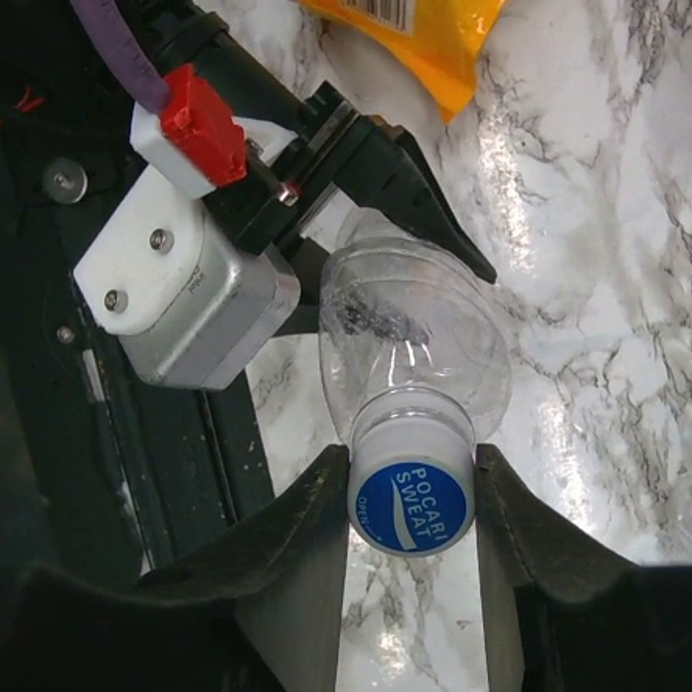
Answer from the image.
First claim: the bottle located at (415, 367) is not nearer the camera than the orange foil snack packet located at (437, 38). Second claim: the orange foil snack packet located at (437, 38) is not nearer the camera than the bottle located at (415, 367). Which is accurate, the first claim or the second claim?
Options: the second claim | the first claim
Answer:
the second claim
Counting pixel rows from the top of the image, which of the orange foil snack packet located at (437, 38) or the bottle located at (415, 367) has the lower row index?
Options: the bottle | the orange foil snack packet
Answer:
the orange foil snack packet
